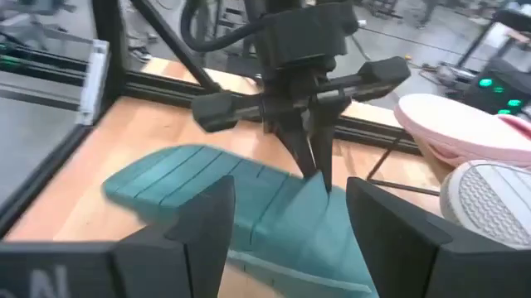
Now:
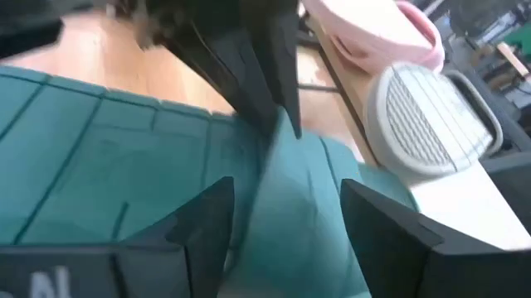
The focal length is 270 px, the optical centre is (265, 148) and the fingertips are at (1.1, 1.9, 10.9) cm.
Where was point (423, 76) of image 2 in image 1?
[510, 171]
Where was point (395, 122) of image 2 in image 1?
[467, 203]
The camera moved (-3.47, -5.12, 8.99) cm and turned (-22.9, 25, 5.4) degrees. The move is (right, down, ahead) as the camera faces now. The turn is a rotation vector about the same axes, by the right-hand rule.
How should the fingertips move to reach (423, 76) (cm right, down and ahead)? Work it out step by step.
Same point in image 1: (510, 171)
Lens distortion: small
With the camera's turn undone = (510, 171) rotated by (22.9, -25, -5.4) degrees = (352, 52)
Shift in x = 352 - 423 = -71 px
Pixels from centre = 352 - 265 = 87 px
Depth = (focal length · move right - pixels from centre · move ahead) / shift = (270 · (-3.47) - 87 · 8.99) / (-71) = (-936.9 - 782.13) / (-71) = -1719.03 / (-71) = 24.2 cm
Right of the camera ≈ 14.4 cm
Down from the camera ≈ -6.6 cm
From the fingertips = (right, down, depth) - fingertips = (14.4, -6.6, 24.2) - (1.1, 1.9, 10.9) = (13.3, -8.5, 13.3) cm
Is that point where the fingertips would close? no
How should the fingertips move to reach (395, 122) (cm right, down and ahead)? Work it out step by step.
Same point in image 1: (467, 203)
Lens distortion: small
With the camera's turn undone = (467, 203) rotated by (22.9, -25, -5.4) degrees = (321, 81)
Shift in x = 321 - 395 = -74 px
Pixels from centre = 321 - 265 = 56 px
Depth = (focal length · move right - pixels from centre · move ahead) / shift = (270 · (-3.47) - 56 · 8.99) / (-74) = (-936.9 - 503.44) / (-74) = -1440.34 / (-74) = 19.5 cm
Right of the camera ≈ 9.5 cm
Down from the camera ≈ -2.0 cm
From the fingertips = (right, down, depth) - fingertips = (9.5, -2.0, 19.5) - (1.1, 1.9, 10.9) = (8.4, -3.9, 8.6) cm
Is that point where the fingertips would close? no
